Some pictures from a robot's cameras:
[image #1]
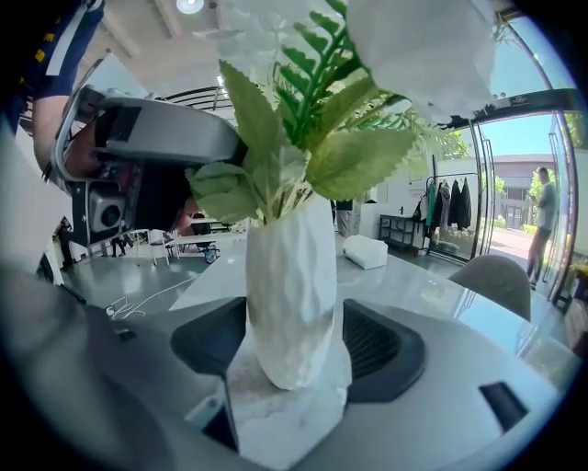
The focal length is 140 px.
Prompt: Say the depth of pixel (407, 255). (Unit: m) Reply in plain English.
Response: 2.03 metres or so.

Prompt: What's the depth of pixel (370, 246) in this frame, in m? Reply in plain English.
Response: That's 0.34 metres.

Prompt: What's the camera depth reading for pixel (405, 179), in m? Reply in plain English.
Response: The camera is 2.18 metres from pixel (405, 179).

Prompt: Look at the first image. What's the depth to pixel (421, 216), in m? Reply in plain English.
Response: About 1.83 metres.

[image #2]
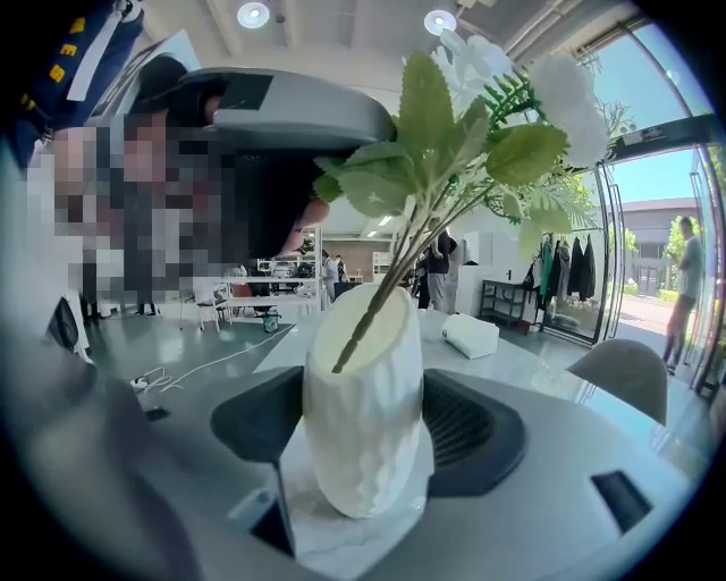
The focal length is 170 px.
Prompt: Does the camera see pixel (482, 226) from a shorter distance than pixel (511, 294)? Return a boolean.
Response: false

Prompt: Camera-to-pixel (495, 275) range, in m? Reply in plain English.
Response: Looks like 2.56 metres.

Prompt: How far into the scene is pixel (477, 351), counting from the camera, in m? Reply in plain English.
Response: Approximately 0.30 metres.

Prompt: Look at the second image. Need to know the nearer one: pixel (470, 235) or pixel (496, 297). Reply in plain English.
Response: Pixel (496, 297) is the nearer one.

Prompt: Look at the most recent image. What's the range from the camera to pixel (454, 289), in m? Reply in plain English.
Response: Roughly 3.06 metres from the viewpoint.

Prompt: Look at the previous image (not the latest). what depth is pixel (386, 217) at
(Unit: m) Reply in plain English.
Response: Pixel (386, 217) sits about 2.48 metres away.

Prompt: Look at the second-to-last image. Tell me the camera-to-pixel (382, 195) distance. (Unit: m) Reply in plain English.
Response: 2.71 metres.

